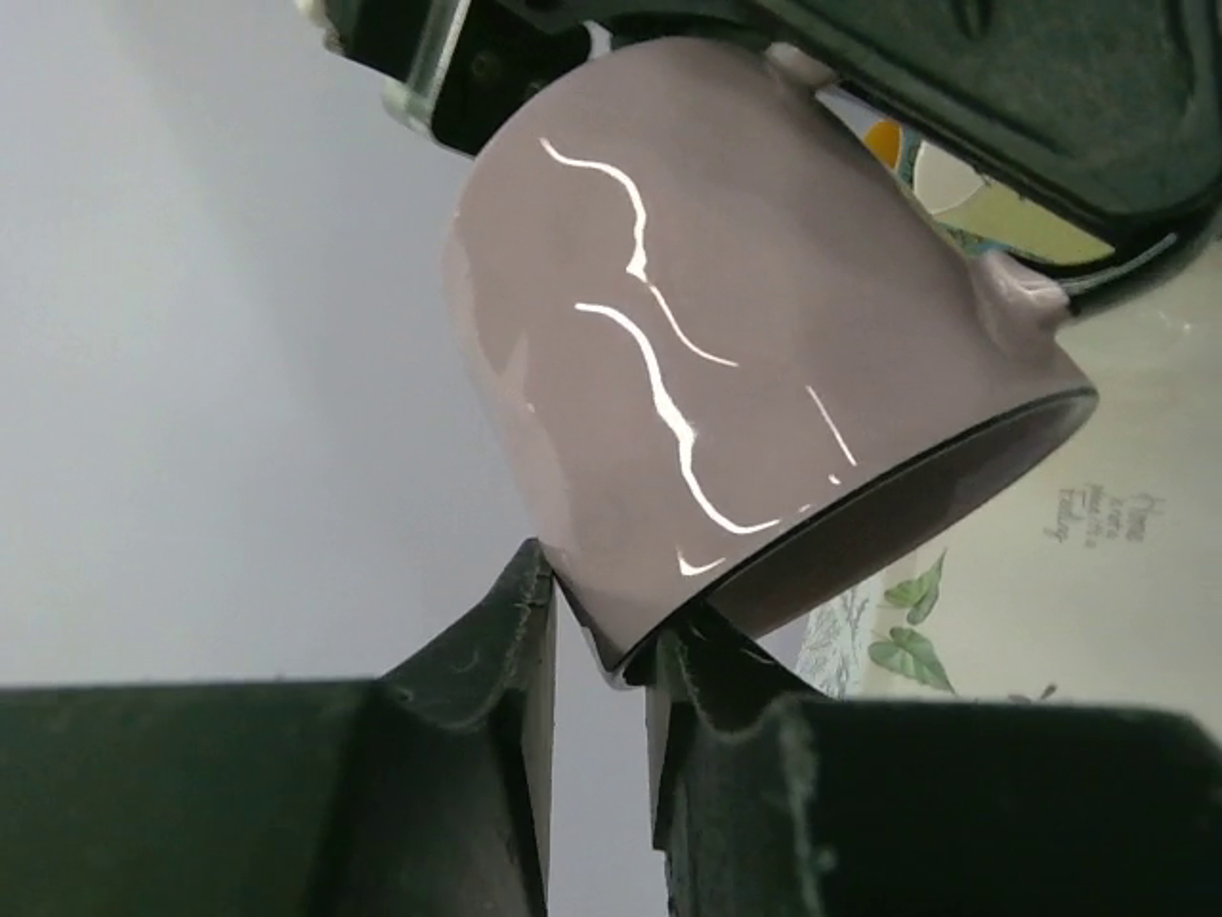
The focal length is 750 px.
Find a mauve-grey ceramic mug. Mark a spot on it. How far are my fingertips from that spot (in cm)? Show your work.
Where the fingertips would meet: pixel (604, 562), depth ~ 14.9 cm
Mauve-grey ceramic mug: pixel (753, 383), depth ~ 9.9 cm
Ahead = object depth - fingertip depth = 9.9 - 14.9 = -5.0 cm
Right of the fingertips ~ 2.0 cm
Down from the fingertips ~ -3.0 cm
Straight-line distance = sqrt(ahead**2 + right**2 + down**2) = sqrt((-5.0)**2 + 2.0**2 + (-3.0)**2) = 6.2 cm
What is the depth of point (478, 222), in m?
0.122
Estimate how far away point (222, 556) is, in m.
0.527
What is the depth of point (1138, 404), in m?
0.354
